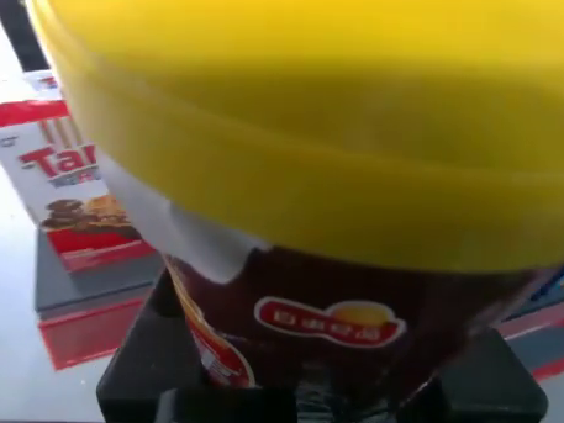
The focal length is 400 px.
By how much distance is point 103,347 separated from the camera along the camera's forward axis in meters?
0.297

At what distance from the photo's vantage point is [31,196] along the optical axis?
24.9 centimetres

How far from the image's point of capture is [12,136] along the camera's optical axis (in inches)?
8.67

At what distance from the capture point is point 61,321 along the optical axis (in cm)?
28.1

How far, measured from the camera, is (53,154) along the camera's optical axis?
0.771 ft

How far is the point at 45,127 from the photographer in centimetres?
22.2

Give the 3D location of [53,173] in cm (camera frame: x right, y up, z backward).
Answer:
(-14.1, 2.4, -24.3)

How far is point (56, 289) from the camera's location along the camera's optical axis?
0.290 meters

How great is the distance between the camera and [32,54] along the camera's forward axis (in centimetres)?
41.6

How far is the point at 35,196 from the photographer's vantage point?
0.250 meters
